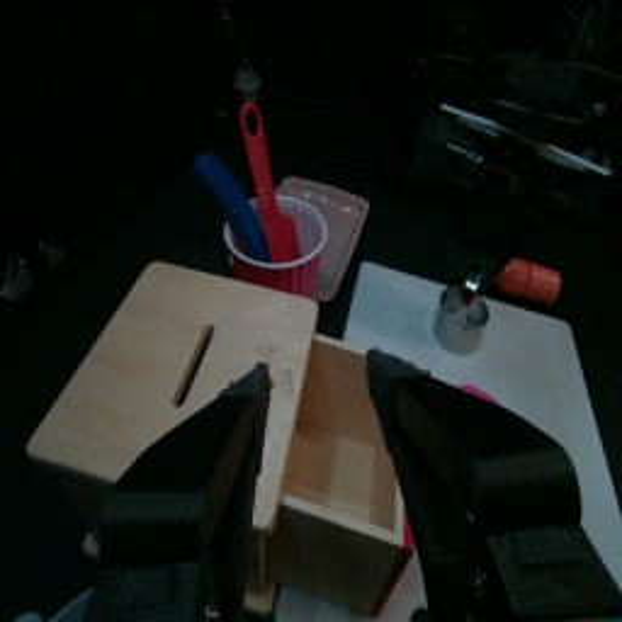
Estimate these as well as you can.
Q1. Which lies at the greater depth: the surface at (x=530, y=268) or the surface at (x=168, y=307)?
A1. The surface at (x=530, y=268)

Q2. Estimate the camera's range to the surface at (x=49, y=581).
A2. 282 millimetres

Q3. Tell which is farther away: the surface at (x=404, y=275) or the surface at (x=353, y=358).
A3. The surface at (x=404, y=275)

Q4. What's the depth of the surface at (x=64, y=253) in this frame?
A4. 480 millimetres

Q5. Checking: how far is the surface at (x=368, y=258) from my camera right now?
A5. 534 millimetres

